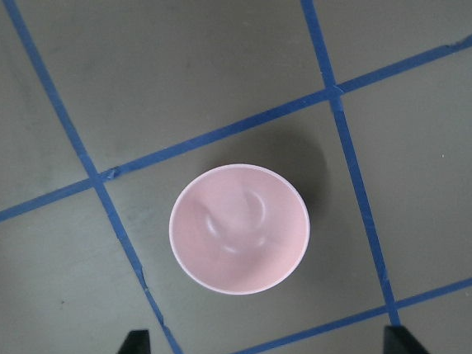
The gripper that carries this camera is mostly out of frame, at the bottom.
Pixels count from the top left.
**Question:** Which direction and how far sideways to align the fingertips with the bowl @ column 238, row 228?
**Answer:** 0.4 in to the left.

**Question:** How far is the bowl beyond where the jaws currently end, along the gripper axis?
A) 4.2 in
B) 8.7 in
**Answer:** B

